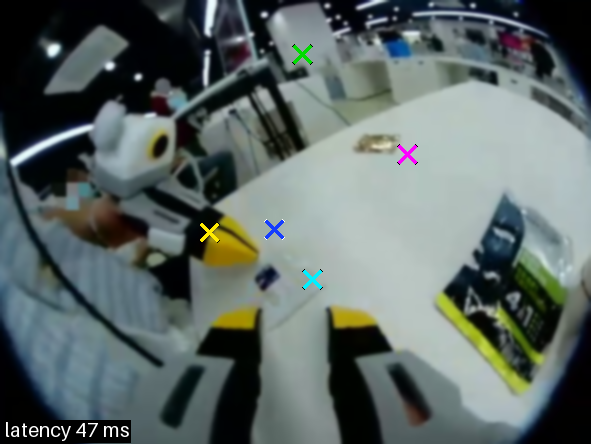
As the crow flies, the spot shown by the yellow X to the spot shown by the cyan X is 0.095 meters.
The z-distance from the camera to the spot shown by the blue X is 0.221 meters.
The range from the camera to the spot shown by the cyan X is 0.160 meters.
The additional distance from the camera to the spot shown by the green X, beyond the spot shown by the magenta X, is 2.682 meters.
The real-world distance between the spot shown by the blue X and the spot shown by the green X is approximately 4.280 meters.
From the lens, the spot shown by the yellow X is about 0.158 meters away.
